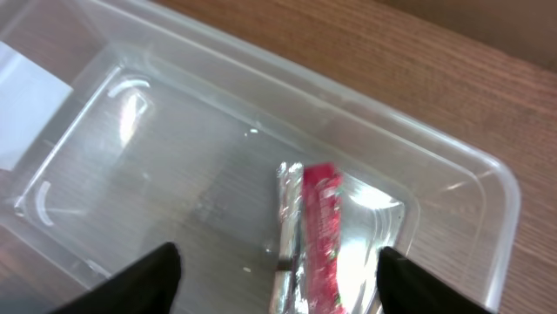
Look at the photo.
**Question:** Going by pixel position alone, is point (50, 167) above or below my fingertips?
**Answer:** above

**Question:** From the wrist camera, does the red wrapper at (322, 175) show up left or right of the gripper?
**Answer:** right

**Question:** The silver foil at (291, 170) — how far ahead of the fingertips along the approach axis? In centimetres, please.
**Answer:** approx. 11.2 centimetres

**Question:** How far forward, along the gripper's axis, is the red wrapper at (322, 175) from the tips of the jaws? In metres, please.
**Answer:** approx. 0.101 metres

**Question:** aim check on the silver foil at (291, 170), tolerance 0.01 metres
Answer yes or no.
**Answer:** no

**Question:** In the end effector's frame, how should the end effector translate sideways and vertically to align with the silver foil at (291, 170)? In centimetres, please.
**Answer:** 0.9 centimetres to the right, then 2.8 centimetres down

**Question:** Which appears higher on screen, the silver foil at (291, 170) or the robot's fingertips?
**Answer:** the silver foil at (291, 170)

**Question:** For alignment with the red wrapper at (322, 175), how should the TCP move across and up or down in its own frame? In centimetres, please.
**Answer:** 3.1 centimetres to the right, then 2.6 centimetres down

